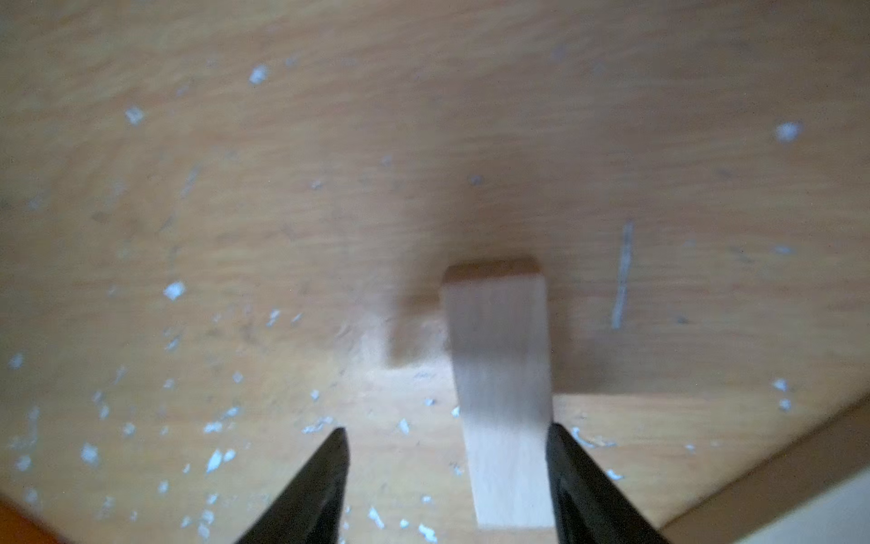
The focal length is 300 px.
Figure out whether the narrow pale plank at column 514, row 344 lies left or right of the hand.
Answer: right
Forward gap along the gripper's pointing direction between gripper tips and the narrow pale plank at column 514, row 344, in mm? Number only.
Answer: 7
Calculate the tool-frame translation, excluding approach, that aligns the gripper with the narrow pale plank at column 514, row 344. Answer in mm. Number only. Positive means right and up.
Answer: (21, 31)
